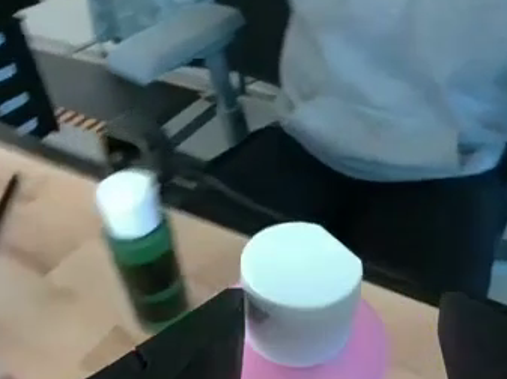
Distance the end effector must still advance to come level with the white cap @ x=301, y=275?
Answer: 0.2 inches
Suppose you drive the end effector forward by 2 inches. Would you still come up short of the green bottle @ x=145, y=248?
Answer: Yes
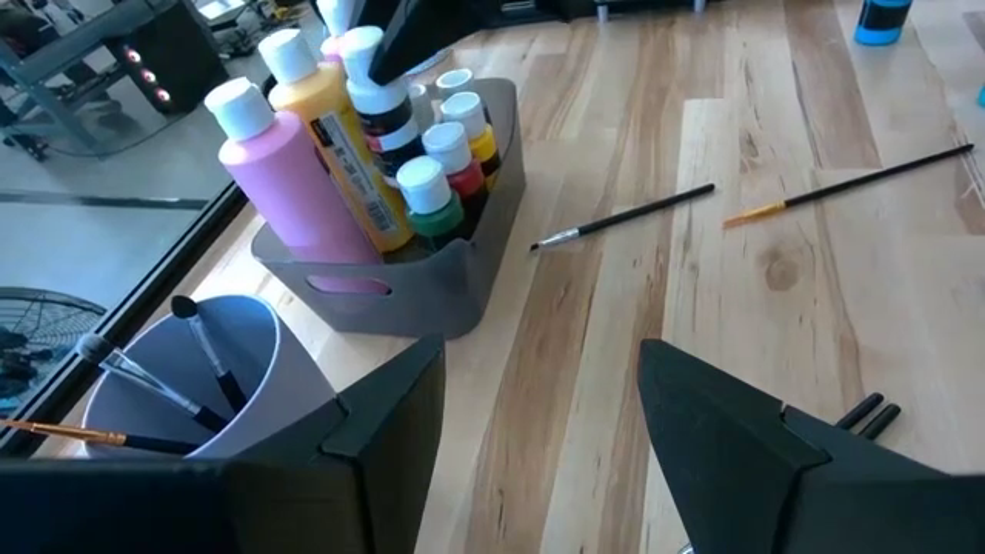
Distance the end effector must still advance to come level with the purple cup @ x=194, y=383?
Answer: 3.5 inches
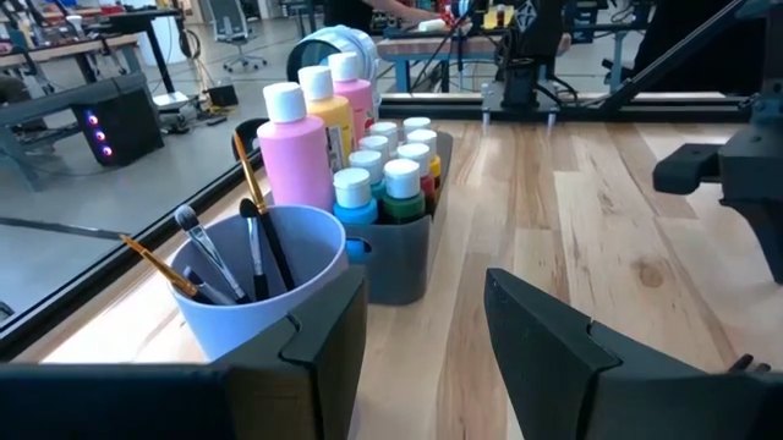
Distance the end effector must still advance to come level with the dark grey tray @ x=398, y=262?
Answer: 6.7 inches
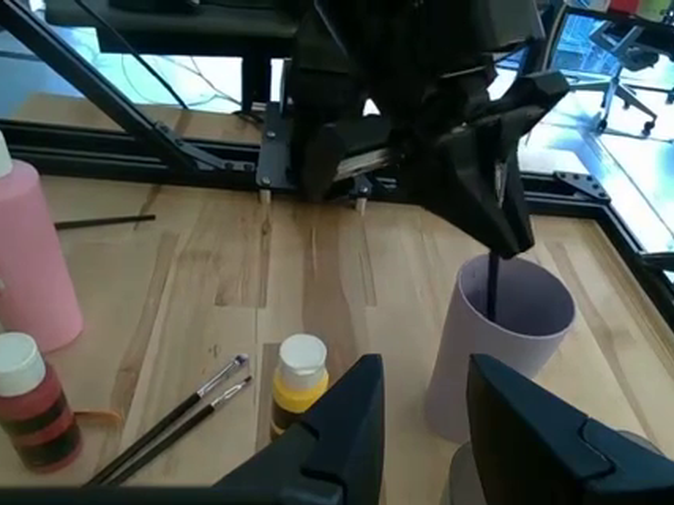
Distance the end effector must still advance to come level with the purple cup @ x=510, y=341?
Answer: 6.7 inches
